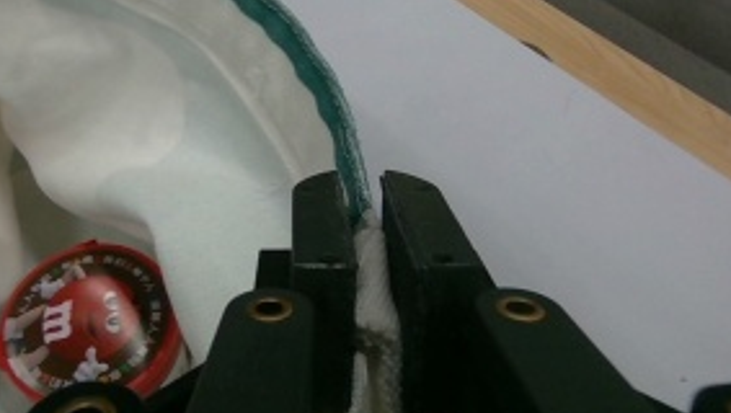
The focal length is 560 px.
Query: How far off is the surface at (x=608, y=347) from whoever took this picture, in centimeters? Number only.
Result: 31.9
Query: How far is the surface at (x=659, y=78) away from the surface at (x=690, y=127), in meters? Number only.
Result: 0.053
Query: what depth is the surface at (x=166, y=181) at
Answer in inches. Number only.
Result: 8.2
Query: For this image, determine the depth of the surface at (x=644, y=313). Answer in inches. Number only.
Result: 13.2
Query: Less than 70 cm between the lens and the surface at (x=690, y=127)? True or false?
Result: True.
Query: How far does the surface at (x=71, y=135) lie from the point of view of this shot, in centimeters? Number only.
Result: 21.4
